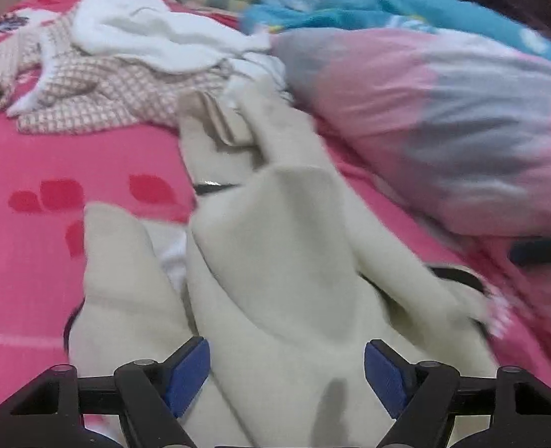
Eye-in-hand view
Out of the big pink-and-grey quilt @ [477, 130] and the white garment @ [146, 29], closest to the camera is the big pink-and-grey quilt.
The surface at [81, 252] lies at roughly 26.3 cm from the camera.
Ranking the surface at [435, 68] and the surface at [56, 188] by depth, the farther comes out as the surface at [435, 68].
The checked pink-and-white garment @ [86, 89] sits 39.7 cm from the camera.
The surface at [33, 168] lies at roughly 30.8 cm from the camera.
